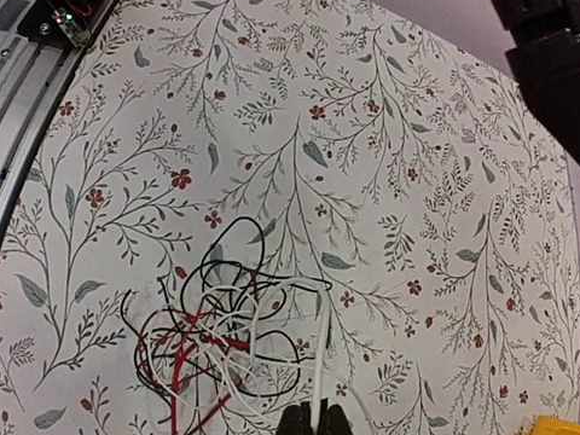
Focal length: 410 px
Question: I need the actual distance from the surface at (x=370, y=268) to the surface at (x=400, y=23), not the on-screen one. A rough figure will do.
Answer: Approximately 15 inches.

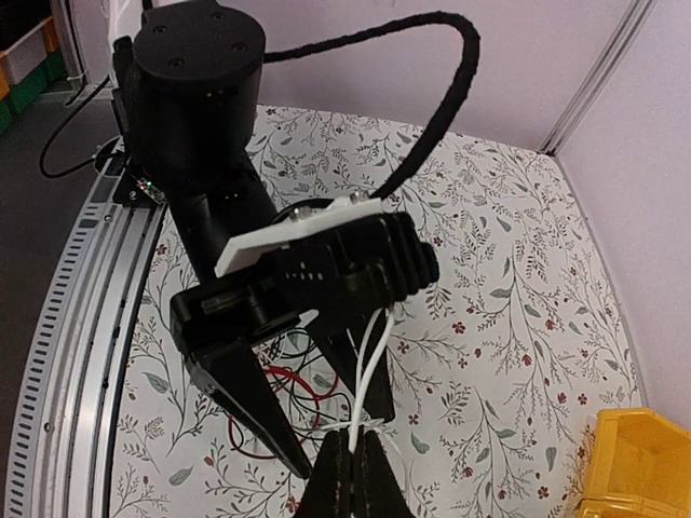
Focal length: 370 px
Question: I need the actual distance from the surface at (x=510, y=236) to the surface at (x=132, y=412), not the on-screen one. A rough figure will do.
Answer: Approximately 22 inches.

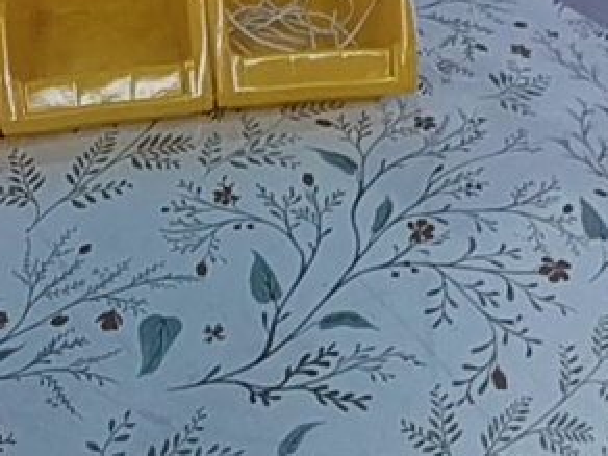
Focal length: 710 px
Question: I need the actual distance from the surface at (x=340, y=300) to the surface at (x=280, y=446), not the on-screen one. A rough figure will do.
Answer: Approximately 3 inches.

